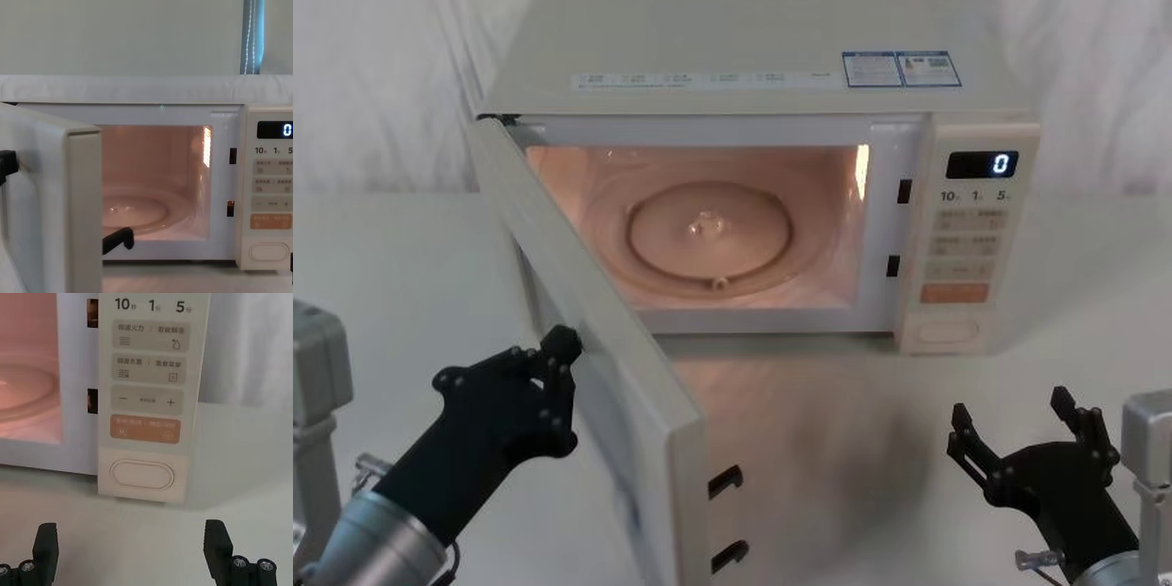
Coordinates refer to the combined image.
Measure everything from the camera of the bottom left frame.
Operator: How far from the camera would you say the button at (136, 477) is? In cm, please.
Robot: 33.3 cm
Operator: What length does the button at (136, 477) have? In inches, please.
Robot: 2.2 in
